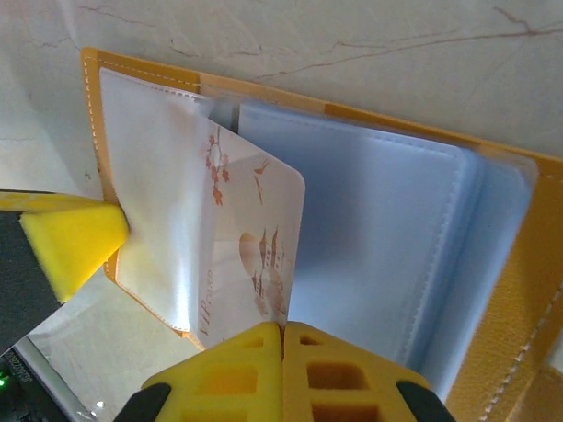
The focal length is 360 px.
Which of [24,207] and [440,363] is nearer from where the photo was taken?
[440,363]

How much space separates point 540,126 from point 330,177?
0.043 metres

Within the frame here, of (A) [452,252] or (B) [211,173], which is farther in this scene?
(B) [211,173]

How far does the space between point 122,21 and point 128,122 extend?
3.7cm

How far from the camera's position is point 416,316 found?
0.086 meters

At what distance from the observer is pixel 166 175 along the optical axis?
0.124m

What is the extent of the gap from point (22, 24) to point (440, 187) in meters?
0.206

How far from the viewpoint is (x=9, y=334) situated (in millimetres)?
118

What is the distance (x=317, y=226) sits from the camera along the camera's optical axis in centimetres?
9.7

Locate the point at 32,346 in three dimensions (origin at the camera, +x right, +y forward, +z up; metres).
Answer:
(-0.203, 0.290, -0.110)

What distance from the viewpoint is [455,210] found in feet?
0.245

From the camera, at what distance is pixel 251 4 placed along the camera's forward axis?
0.313ft

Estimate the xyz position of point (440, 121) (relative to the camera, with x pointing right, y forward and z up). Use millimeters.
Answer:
(33, 76, 19)

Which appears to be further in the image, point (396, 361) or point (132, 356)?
point (132, 356)

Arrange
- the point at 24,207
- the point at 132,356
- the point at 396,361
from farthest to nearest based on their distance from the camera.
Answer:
the point at 132,356
the point at 24,207
the point at 396,361

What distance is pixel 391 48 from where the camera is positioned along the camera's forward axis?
7.8 cm

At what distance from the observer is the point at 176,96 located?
0.112 meters

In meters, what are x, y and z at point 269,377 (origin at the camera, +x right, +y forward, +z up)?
(-0.002, 0.065, -0.030)

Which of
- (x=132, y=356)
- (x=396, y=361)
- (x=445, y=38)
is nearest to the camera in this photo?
(x=445, y=38)

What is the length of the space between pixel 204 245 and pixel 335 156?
0.183 ft

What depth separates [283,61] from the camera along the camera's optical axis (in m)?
0.094

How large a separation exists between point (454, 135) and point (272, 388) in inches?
2.38
